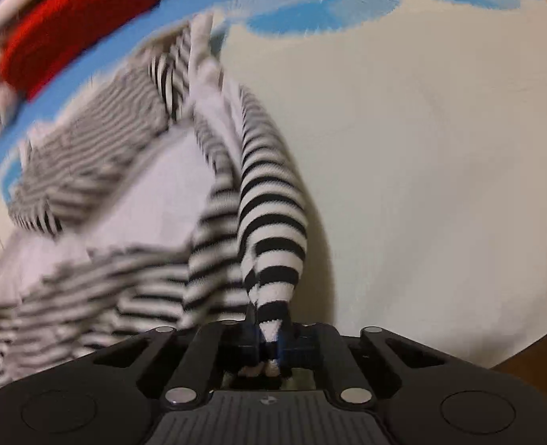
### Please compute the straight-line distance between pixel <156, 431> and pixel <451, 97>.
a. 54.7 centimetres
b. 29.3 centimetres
b.

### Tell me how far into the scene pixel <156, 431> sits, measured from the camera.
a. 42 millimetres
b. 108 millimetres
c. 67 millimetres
a.

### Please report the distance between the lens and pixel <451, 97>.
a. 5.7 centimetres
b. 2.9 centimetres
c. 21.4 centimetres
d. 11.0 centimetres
c.

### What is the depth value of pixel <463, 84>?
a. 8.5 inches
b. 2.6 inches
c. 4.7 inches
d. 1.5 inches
a.

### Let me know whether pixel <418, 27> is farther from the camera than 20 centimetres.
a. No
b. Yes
b.

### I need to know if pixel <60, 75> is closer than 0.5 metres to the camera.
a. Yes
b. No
b.

